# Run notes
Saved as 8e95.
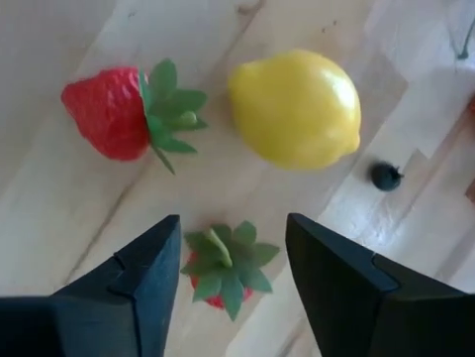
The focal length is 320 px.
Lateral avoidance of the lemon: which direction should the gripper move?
left
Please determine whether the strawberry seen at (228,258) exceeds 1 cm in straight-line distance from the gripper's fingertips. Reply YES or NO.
YES
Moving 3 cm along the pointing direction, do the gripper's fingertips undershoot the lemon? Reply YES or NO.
NO
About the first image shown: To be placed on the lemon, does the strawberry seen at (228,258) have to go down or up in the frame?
up
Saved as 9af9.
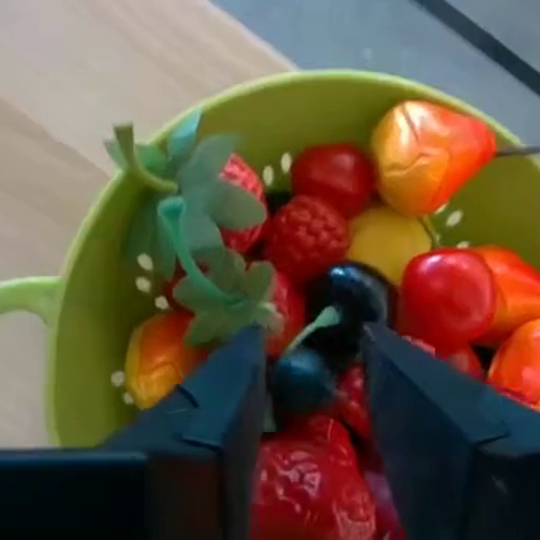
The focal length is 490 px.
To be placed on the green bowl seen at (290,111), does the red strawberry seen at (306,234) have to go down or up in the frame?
up
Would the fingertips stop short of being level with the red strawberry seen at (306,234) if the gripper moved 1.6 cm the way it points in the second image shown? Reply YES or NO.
YES
